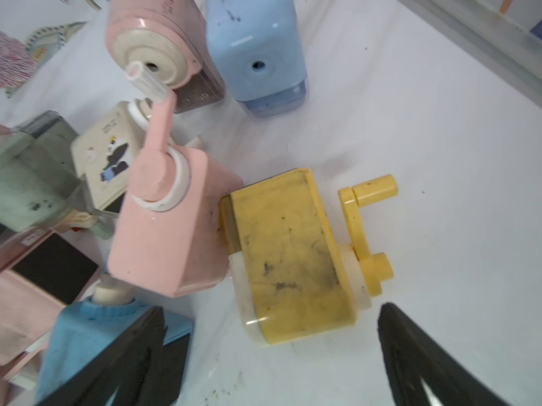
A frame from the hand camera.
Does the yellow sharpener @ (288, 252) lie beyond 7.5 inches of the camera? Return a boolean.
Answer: False
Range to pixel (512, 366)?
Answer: 4.8 inches.
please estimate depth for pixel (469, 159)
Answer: 5.5 inches.
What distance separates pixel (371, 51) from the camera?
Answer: 6.7 inches.
